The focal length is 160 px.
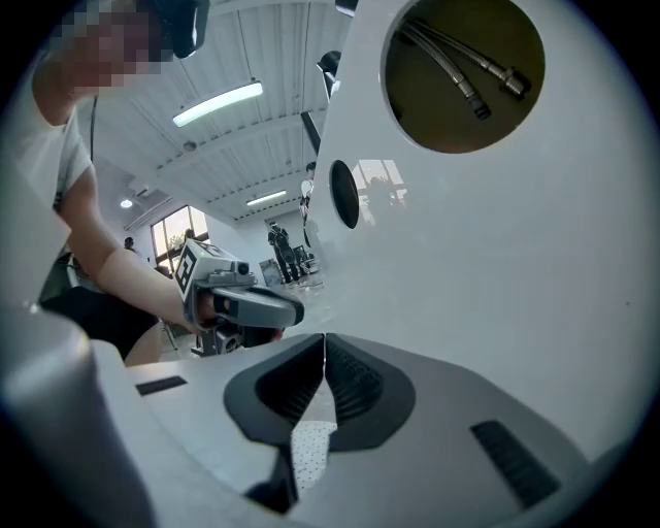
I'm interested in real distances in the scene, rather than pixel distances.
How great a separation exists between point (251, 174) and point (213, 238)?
8.433 ft

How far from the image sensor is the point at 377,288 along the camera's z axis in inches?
8.37

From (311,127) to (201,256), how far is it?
1.308 ft

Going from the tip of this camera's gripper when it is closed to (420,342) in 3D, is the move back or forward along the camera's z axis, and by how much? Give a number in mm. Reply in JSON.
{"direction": "forward", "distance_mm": 37}

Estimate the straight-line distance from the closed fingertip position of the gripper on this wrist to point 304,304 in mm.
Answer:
1475

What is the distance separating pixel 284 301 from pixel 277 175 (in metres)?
4.623

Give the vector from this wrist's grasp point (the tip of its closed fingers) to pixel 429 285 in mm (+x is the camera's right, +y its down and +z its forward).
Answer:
(88, -33, 6)

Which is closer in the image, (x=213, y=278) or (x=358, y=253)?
(x=213, y=278)

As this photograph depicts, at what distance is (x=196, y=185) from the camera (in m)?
2.743

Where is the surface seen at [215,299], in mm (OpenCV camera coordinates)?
(-132, 46, 155)

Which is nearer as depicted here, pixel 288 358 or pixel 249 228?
pixel 288 358

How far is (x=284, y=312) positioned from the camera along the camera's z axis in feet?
0.489

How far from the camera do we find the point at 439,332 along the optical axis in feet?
0.366

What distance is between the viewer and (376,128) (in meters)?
0.102

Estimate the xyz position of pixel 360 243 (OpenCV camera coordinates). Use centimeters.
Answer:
(4.6, -2.3, 22.1)

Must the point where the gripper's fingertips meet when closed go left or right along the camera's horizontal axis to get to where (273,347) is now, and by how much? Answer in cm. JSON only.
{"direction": "left", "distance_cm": 2.5}

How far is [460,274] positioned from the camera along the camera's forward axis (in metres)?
0.081

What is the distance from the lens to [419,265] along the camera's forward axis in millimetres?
118

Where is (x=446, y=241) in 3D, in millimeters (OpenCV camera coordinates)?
(75, -12, 86)

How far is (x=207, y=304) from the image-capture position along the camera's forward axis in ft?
0.510

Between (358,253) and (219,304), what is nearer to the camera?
(219,304)

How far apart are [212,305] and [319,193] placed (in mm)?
300

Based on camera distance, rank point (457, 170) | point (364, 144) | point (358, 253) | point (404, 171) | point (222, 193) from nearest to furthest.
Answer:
point (457, 170)
point (404, 171)
point (364, 144)
point (358, 253)
point (222, 193)

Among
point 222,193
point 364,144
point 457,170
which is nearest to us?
point 457,170

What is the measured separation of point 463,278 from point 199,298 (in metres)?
0.251

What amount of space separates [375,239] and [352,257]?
0.332 ft

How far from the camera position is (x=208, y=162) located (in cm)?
233.6
